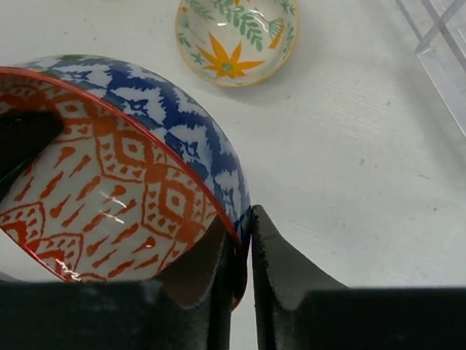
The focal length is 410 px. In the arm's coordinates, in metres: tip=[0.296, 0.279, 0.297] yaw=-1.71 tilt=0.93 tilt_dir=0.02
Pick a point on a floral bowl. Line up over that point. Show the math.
Floral bowl: at (238, 22)
Going straight down, the gripper lands at: (301, 183)
Gap right in the picture ≈ -0.066 m
Gap up in the picture ≈ 0.170 m
Picture right, in the arm's axes = (cos(yaw), sin(yaw)) = (cos(-1.71), sin(-1.71)) = (-0.139, -0.990)
Picture up, in the arm's axes = (-sin(yaw), cos(yaw)) = (0.990, -0.139)
Move = gap right * picture right + gap up * picture up = -0.066 * (-0.139, -0.990) + 0.170 * (0.990, -0.139) = (0.177, 0.042) m
New position = tip + move = (0.296, 0.279) + (0.177, 0.042) = (0.473, 0.321) m
Distance to move = sqrt(0.177^2 + 0.042^2) = 0.182 m
Lined up already (within 0.02 m)? 0.182 >= 0.02, so no
